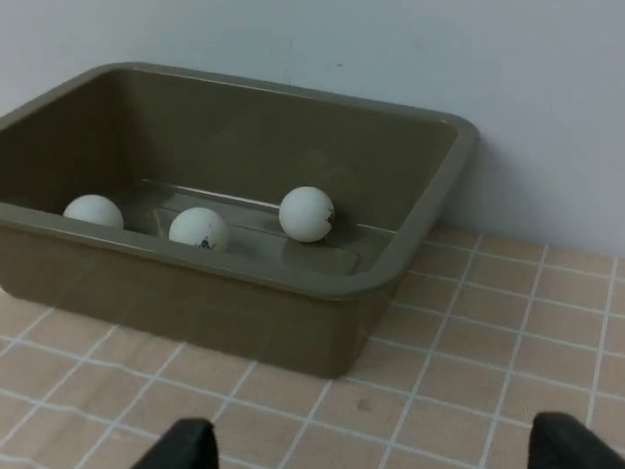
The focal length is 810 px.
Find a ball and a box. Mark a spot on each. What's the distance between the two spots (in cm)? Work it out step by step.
Ball: at (304, 207), depth ≈ 56.4 cm
Box: at (166, 138), depth ≈ 63.4 cm
Gap in the image plane ≈ 12.7 cm
Depth gap = 63.4 - 56.4 = 7.0 cm
Distance = √(gap in the image plane² + depth gap²) = √(12.7² + 7.0²) = 14.5 cm
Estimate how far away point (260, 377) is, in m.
0.469
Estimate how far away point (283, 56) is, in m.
0.589
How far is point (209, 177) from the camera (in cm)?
63.5
